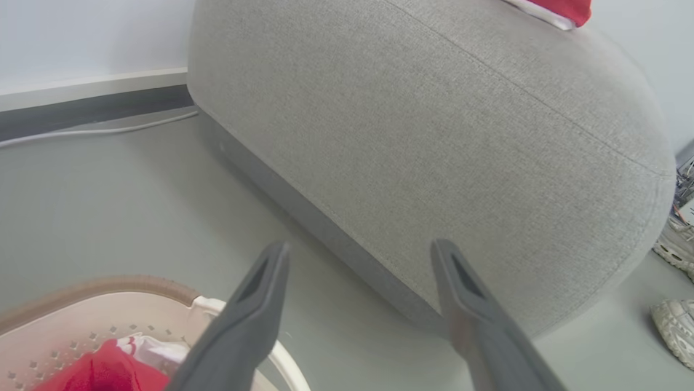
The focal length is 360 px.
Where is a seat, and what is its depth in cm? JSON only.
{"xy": [424, 130], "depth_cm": 31.5}
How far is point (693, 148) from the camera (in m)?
1.286
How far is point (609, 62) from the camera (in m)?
0.350
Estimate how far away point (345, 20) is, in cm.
32.8
